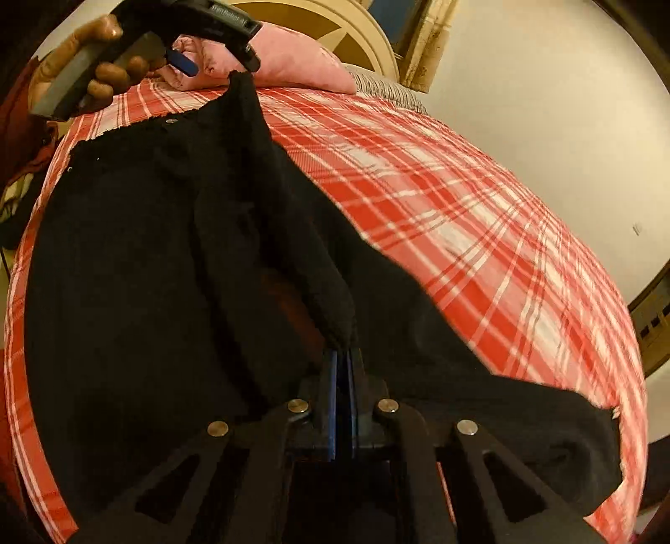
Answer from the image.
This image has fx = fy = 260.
The distance from the camera to the black pants seen at [138, 260] is 12.9 centimeters.
Looking at the red-and-white plaid bedsheet seen at [481, 218] and the spot at [448, 278], the one further back is the red-and-white plaid bedsheet seen at [481, 218].
Measured point to point, the black pants seen at [138, 260] and the red-and-white plaid bedsheet seen at [481, 218] are 42.7 centimeters apart.
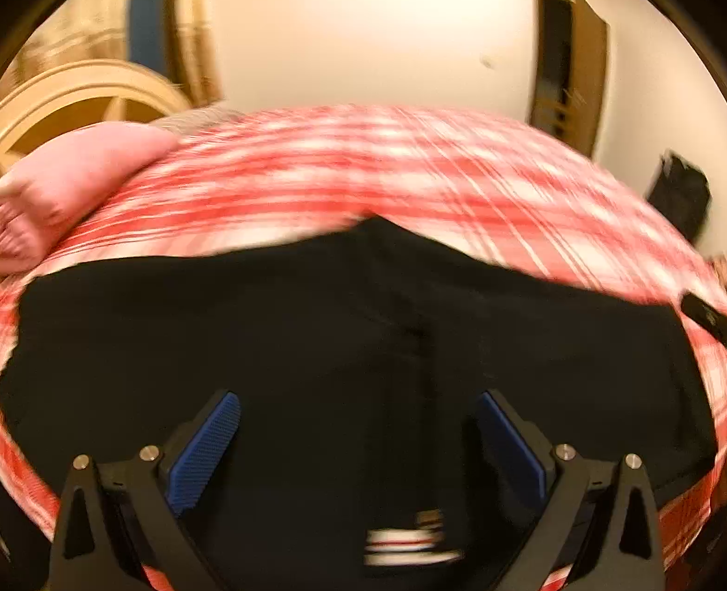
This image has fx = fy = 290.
The distance from the camera to the striped label seen at [410, 543] is 7.2 centimeters.
Looking at the spot at [448, 425] and the spot at [209, 191], the one further back is the spot at [209, 191].
Measured point to point, the spot at [215, 165] and the striped label seen at [410, 543] are 57.9 centimeters apart.
